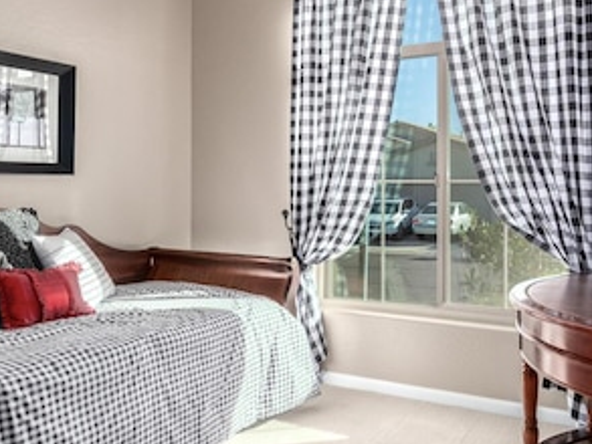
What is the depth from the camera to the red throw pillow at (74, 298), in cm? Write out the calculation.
Opposite edges: (55, 266), (68, 317)
Real size across the view ~ 22.0 cm
Apparent size = sqrt((68 - 55)**2 + (317 - 266)**2) = 53 px
Focal length ~ 610 px
Depth = focal length * real size / apparent size = 610 * 22.0 / 53 = 253.2 cm
